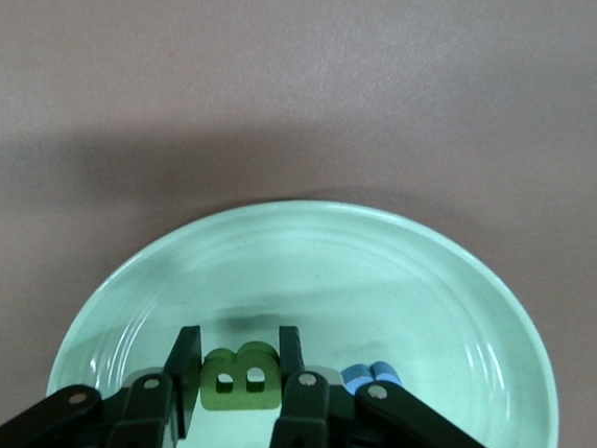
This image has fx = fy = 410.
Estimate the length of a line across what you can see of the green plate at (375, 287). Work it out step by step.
Real size ≈ 15.7 cm
Edges: (100, 286), (541, 341)
Size in pixels = √((541 - 100)² + (341 - 286)²) = 444 px
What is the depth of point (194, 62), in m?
0.150
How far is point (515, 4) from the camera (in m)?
0.145
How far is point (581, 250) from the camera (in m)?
0.163
